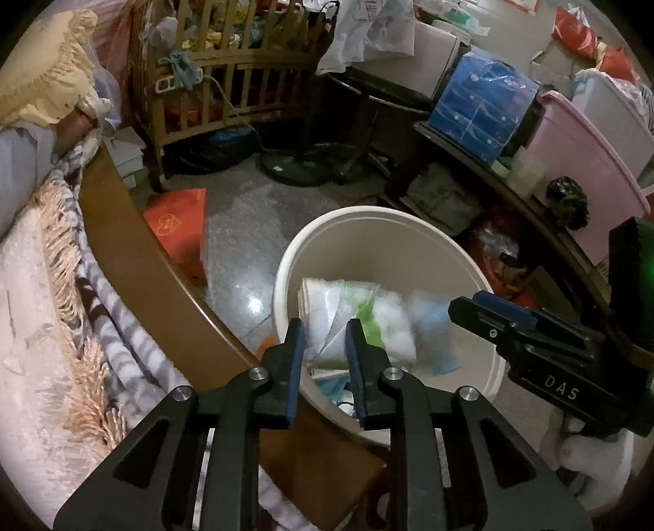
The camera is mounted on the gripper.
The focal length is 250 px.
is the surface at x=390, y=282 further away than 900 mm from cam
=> No
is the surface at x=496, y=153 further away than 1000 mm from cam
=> No
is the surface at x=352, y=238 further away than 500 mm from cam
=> No
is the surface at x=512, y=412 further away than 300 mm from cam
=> Yes
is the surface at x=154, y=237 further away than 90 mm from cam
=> Yes
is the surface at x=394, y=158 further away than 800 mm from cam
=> Yes
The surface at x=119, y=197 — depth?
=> 218 mm
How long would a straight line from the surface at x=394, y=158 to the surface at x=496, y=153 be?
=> 672 mm
